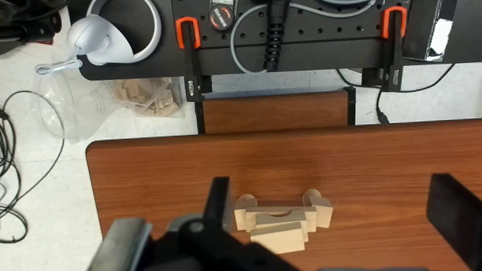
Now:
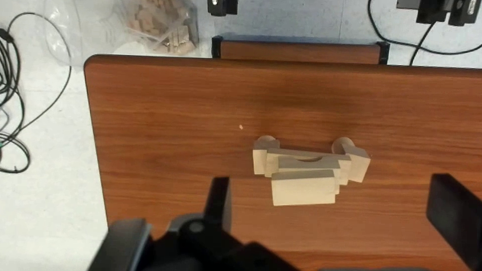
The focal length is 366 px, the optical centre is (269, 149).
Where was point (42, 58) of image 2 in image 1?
[37, 131]
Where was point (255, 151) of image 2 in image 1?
[236, 211]
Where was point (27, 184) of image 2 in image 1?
[25, 252]
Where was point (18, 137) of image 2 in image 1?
[15, 208]
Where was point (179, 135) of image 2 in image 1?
[171, 201]
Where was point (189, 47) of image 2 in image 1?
[174, 108]
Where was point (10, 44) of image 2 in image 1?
[6, 120]
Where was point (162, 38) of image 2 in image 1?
[148, 104]
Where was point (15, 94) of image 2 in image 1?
[11, 166]
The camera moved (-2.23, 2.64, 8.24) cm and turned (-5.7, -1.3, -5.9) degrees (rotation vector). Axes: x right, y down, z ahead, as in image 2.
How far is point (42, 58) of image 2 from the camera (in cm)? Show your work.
Same point in image 1: (37, 131)
Lens distortion: small
Without the rotation = (37, 131) rotated by (5.7, 1.3, 5.9) degrees = (50, 71)
Parallax in y = 71 - 58 = 13 px
Pixels from centre = 71 - 149 = -78 px
Depth = (focal length × move down - pixels from centre × move ahead) / parallax = (366 × 2.64 - (-78) × 8.24) / 13 = (966.24 - (-642.72)) / 13 = 1608.96 / 13 = 123.8 cm
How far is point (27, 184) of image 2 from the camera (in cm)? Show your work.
Same point in image 1: (25, 252)
Lens distortion: small
Without the rotation = (25, 252) rotated by (5.7, 1.3, 5.9) degrees = (34, 188)
Parallax in x = 34 - 27 = 7 px, too small to triangulate
Depth by eye ≈ 149.0 cm
